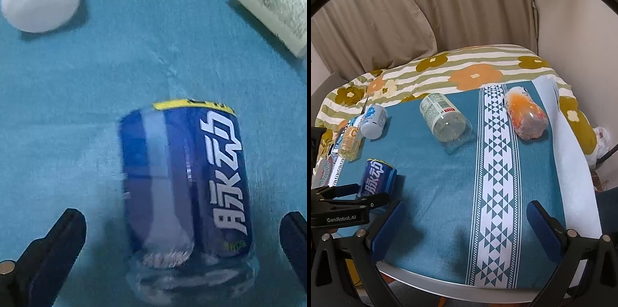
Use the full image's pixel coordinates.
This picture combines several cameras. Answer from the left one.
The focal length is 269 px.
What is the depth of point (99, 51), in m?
0.18
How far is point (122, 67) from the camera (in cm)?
18.3
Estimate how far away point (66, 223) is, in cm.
9.5
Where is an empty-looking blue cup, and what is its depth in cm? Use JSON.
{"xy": [186, 196], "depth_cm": 10.2}
